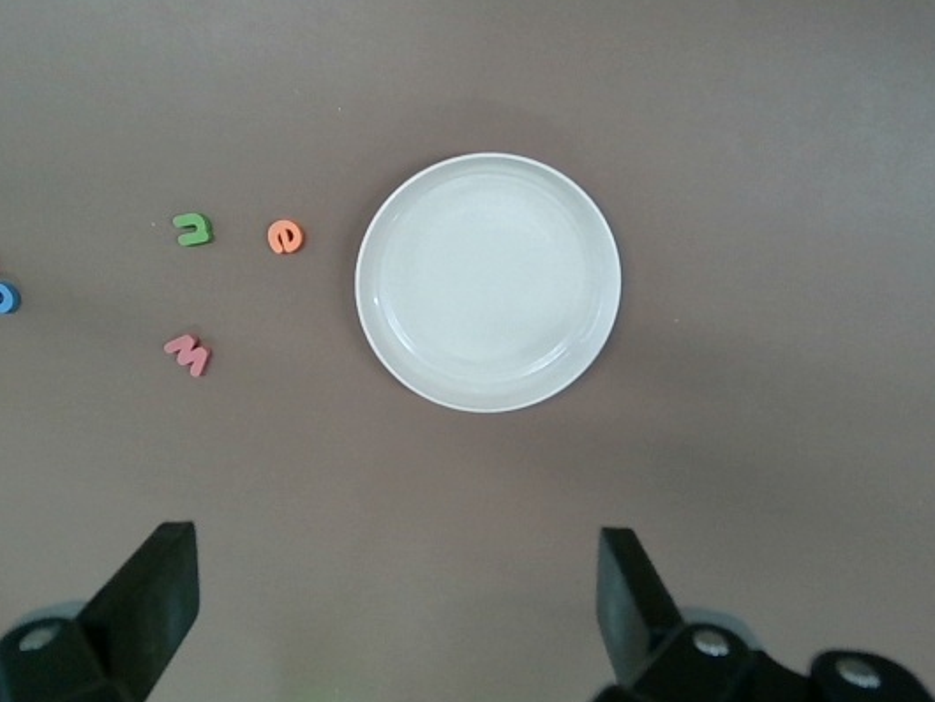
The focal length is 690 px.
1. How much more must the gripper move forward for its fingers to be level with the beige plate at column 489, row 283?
Roughly 37.0cm.
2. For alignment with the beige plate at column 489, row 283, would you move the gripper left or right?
Going by the photo, right.
